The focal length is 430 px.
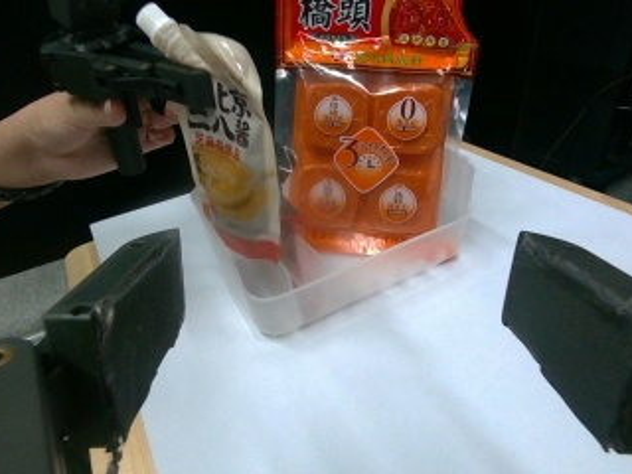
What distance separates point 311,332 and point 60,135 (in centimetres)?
24.9

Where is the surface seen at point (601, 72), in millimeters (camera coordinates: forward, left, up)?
(1326, -867, 502)

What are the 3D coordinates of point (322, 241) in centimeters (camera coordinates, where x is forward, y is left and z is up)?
(44.2, -0.7, -0.5)

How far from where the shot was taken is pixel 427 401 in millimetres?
297

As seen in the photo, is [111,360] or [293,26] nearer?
[111,360]

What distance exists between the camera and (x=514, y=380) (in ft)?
0.999

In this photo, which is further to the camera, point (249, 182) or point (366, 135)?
point (366, 135)

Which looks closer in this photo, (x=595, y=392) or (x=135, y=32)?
(x=595, y=392)

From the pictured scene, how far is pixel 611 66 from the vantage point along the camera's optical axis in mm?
1306

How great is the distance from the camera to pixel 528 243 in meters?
0.082

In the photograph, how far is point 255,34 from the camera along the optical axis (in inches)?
43.50

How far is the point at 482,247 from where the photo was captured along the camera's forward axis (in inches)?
17.03

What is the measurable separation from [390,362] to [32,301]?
1.514 meters

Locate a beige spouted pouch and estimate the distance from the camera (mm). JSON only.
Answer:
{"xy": [226, 149], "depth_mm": 277}

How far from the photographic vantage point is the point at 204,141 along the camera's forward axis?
0.950ft

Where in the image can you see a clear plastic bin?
(358, 283)

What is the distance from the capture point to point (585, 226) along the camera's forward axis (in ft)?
1.459

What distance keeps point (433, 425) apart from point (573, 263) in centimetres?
24.4

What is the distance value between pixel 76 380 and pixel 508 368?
31.4 cm
